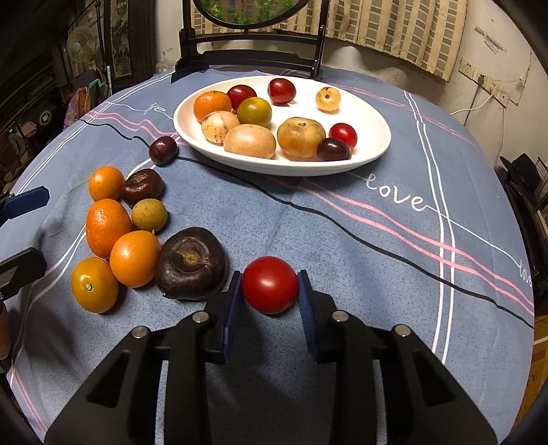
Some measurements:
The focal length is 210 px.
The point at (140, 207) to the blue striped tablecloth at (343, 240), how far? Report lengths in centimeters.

14.9 centimeters

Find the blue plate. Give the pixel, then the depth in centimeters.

I can't spot any blue plate.

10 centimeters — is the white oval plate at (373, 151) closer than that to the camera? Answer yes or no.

No

